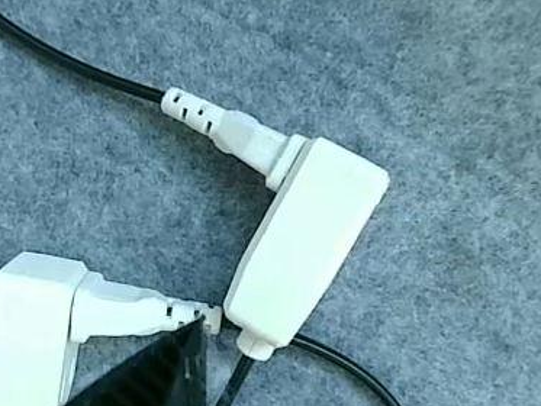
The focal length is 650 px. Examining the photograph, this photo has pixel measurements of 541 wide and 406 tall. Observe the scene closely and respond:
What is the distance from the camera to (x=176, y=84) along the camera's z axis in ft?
0.567

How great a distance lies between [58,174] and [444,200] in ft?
0.338

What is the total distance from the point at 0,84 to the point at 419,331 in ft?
0.427

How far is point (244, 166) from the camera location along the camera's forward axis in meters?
0.174

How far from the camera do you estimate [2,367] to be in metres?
0.155

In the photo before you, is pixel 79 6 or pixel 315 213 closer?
pixel 315 213

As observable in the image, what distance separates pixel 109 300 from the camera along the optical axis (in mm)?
159

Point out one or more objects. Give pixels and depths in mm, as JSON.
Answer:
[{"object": "white plug", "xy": [126, 308], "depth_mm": 161}]

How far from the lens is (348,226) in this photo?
0.145 m

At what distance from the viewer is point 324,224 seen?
0.146m

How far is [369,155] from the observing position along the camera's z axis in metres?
0.173

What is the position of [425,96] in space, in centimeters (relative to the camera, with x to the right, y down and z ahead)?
(3.9, -2.7, 17.1)

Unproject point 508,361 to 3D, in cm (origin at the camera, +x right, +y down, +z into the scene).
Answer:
(6.4, 4.3, 17.6)

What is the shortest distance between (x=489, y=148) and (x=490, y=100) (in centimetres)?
1.2

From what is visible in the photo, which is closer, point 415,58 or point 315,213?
point 315,213

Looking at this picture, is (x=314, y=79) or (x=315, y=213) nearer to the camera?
(x=315, y=213)

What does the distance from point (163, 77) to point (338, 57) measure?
0.045 meters

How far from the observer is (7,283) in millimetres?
152
